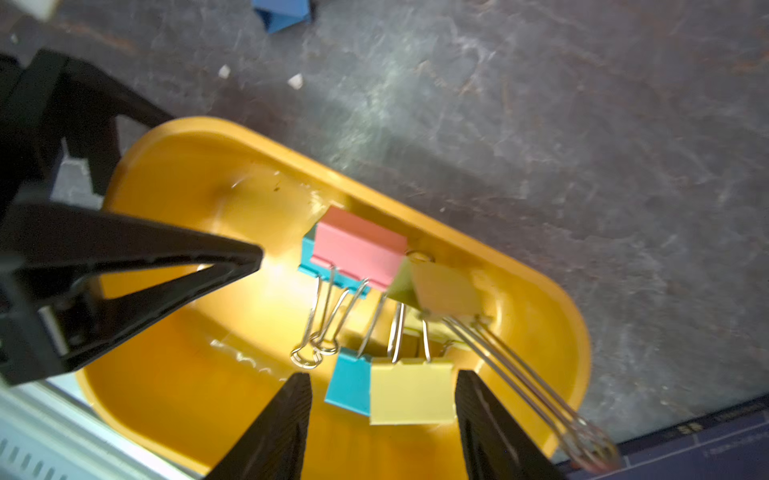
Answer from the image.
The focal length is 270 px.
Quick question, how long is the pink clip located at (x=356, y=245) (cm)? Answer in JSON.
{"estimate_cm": 5.2}
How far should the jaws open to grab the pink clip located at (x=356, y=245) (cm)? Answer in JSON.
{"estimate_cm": 3.6}
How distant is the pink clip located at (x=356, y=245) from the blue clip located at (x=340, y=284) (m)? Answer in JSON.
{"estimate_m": 0.047}
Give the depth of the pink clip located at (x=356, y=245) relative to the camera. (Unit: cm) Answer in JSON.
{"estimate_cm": 15.2}
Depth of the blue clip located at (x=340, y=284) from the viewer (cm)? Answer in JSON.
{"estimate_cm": 18.9}
